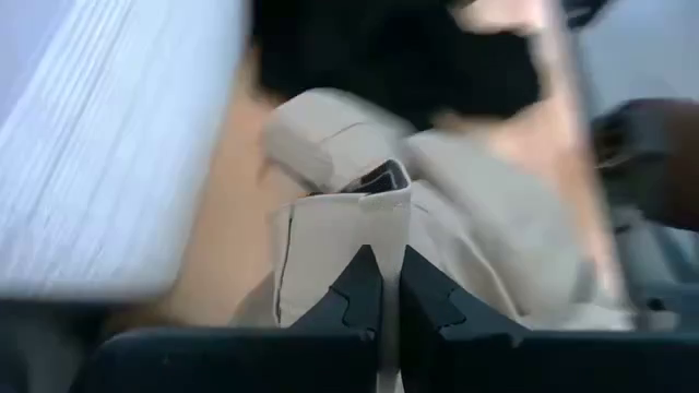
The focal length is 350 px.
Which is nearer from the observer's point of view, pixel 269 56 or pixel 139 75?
pixel 139 75

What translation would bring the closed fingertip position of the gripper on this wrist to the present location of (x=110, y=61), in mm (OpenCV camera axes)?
(-102, -72, 23)

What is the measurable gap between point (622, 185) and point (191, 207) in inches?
14.59

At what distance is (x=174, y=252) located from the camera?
0.799 feet

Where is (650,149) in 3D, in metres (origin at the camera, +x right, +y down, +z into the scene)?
(0.256, -0.044, 0.300)

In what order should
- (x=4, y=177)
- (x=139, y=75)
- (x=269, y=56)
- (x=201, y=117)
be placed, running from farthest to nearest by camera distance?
(x=269, y=56)
(x=201, y=117)
(x=139, y=75)
(x=4, y=177)

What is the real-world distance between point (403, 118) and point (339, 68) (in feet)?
0.248

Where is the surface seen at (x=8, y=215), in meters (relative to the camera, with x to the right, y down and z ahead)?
(-0.100, 0.004, 0.102)

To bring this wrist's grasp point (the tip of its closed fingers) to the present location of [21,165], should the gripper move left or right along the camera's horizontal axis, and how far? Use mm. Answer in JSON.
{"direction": "left", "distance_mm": 105}

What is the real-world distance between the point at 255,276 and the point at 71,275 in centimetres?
14.6

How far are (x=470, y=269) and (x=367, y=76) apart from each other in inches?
7.72

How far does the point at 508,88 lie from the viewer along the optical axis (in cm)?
34.8

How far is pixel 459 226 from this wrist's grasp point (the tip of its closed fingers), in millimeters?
185

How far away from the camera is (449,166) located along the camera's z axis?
30.1cm

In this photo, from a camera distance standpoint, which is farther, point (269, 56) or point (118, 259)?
point (269, 56)

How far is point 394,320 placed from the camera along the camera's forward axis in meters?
0.086

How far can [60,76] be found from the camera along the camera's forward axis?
108mm

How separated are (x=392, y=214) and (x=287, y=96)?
10.38 inches

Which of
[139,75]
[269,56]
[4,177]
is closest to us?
[4,177]

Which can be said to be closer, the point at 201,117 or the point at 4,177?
the point at 4,177

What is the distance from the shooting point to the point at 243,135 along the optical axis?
32.8cm

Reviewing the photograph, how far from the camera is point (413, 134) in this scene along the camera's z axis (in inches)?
12.79

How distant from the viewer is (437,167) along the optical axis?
11.72 inches

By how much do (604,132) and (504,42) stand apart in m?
0.135

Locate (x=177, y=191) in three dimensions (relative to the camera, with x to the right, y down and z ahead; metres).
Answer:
(-0.114, -0.006, 0.230)

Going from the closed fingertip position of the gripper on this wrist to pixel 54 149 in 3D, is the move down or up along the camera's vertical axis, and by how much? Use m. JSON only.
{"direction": "up", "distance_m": 0.035}

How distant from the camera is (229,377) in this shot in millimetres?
35
